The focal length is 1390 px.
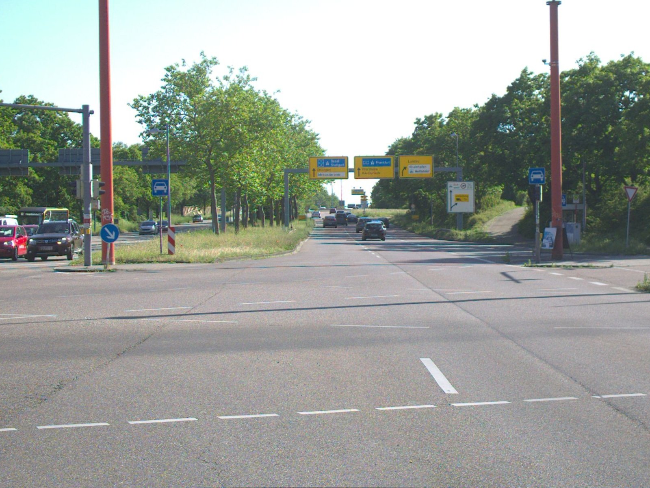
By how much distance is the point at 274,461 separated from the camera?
9216 mm

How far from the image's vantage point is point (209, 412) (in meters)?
11.4

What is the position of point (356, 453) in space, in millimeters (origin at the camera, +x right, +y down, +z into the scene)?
(210, 1418, 9489)

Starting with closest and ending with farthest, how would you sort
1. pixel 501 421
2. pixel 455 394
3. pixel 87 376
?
1. pixel 501 421
2. pixel 455 394
3. pixel 87 376

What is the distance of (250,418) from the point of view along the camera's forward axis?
11.2 metres

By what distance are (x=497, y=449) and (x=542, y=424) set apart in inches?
51.7

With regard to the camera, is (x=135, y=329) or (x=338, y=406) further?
(x=135, y=329)

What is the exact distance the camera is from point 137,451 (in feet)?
31.3

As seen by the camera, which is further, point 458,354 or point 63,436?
point 458,354

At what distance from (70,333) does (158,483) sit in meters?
10.8

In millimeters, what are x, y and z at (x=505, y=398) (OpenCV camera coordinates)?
(1607, 1367, 12405)

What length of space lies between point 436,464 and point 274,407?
9.71 ft

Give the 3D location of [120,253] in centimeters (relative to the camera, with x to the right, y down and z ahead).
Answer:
(-708, 34, 4799)

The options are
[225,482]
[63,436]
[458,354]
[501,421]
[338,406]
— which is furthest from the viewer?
[458,354]

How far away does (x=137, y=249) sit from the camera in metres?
50.1

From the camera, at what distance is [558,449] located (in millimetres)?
9786

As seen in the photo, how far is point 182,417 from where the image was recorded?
1117 centimetres

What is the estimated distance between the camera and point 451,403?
1199 centimetres

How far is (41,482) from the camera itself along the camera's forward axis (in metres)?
8.38

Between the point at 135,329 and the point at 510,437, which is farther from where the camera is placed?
the point at 135,329

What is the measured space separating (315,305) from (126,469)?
644 inches

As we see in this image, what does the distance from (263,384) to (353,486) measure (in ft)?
16.2

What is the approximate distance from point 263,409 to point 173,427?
4.05ft
